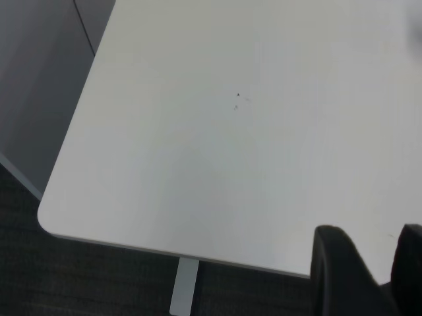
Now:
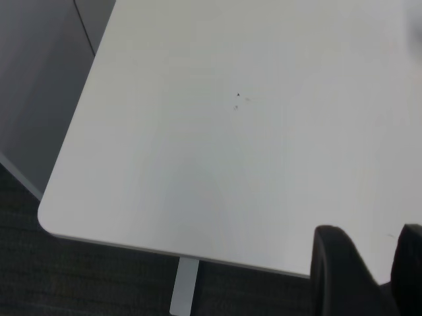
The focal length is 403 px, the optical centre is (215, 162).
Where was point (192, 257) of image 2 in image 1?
[192, 257]
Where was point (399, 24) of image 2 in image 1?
[400, 23]
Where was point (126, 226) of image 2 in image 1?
[126, 226]
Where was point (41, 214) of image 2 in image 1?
[41, 215]
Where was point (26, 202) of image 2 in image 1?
[25, 202]
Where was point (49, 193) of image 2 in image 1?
[48, 193]
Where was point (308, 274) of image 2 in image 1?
[308, 274]
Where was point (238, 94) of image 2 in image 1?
[238, 94]
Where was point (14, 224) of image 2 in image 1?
[14, 224]
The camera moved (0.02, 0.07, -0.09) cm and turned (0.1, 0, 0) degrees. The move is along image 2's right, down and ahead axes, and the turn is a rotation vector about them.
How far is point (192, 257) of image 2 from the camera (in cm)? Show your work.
Same point in image 1: (192, 257)
Lens distortion: small
Without the rotation = (192, 257) rotated by (-0.1, 0, 0) degrees = (192, 258)
Disparity in y = 258 - 257 = 1 px, too small to triangulate
Depth ≈ 48.1 cm
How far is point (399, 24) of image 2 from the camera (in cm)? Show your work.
Same point in image 1: (400, 23)
Lens distortion: small
Without the rotation = (400, 23) rotated by (-0.1, 0, 0) degrees = (400, 24)
Disparity in x = 400 - 399 = 1 px, too small to triangulate
Depth ≈ 62.7 cm
